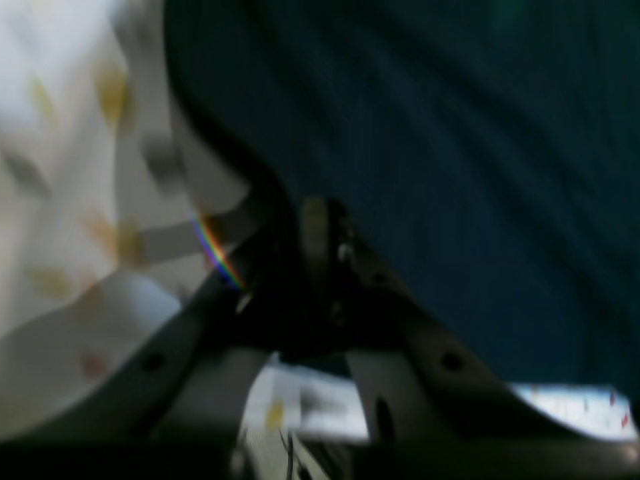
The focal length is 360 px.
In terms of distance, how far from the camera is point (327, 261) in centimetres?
10.1

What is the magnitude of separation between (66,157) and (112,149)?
13mm

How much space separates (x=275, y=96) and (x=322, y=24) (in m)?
0.04

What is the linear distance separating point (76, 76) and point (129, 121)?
1.9cm

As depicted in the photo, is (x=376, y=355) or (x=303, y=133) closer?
(x=376, y=355)

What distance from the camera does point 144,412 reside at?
0.05m

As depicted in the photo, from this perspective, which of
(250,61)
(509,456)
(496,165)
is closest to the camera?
(509,456)

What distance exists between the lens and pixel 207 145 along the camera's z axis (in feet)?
0.43

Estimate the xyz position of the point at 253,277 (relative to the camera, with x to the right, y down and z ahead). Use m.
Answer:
(-0.016, 0.009, 0.086)

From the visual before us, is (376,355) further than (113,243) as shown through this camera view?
No

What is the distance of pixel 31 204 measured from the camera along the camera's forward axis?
4.19 inches

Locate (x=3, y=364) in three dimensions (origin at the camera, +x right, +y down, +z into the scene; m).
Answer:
(-0.095, 0.037, 0.103)

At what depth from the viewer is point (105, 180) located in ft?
0.38

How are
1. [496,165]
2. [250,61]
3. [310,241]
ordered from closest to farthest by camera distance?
[310,241]
[250,61]
[496,165]

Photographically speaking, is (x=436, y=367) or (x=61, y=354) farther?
(x=61, y=354)

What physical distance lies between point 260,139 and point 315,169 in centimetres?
2.5

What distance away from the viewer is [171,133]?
125 millimetres

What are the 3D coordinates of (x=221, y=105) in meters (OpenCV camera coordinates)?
(-0.037, -0.050, 0.134)

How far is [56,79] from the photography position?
0.353 ft

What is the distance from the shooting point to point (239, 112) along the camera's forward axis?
138 millimetres

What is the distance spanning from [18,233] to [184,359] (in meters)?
0.08

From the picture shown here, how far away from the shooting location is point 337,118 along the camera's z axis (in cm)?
15.3

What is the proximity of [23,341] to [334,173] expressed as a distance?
12.3 cm
